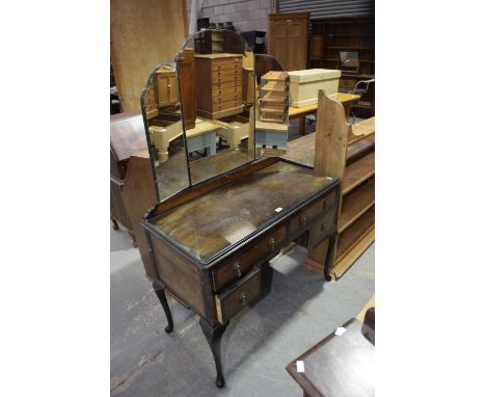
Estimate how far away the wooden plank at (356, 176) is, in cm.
263.2
